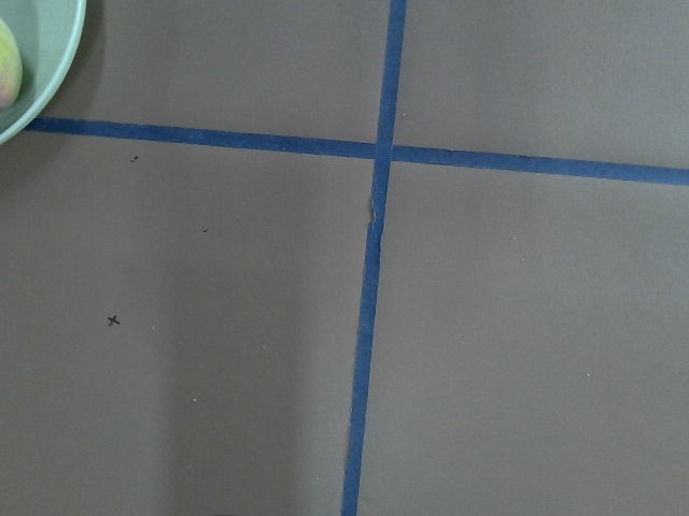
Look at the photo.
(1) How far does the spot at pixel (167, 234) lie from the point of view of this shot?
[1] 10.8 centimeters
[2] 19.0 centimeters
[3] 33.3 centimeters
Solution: 3
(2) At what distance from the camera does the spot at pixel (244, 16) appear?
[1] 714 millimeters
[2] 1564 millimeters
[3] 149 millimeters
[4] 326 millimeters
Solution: 4
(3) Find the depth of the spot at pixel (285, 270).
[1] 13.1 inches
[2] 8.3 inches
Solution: 1
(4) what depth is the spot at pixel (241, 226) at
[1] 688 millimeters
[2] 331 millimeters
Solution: 2
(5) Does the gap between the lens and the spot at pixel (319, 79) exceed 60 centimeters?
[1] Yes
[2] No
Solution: 2
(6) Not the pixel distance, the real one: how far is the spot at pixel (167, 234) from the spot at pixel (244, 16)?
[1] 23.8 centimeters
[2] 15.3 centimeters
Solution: 2
